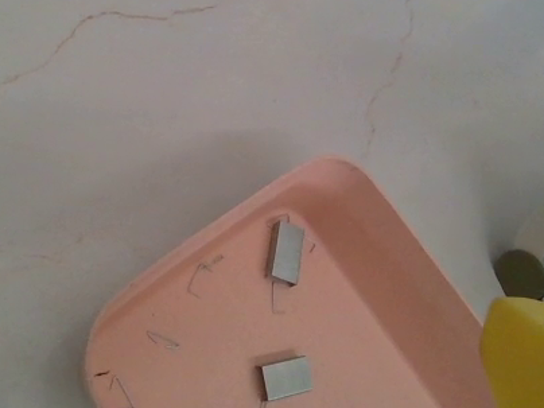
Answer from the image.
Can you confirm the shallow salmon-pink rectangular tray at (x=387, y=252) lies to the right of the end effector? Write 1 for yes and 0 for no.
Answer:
1
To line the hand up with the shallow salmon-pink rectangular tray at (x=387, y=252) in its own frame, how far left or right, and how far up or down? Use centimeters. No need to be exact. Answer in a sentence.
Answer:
The sideways and vertical offset from the gripper's axis to the shallow salmon-pink rectangular tray at (x=387, y=252) is 6 centimeters to the right and 7 centimeters down.
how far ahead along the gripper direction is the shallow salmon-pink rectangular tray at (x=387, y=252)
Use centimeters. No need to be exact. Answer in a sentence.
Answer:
Measured along the approach axis, the fingertips are short of the shallow salmon-pink rectangular tray at (x=387, y=252) by 11 centimeters.
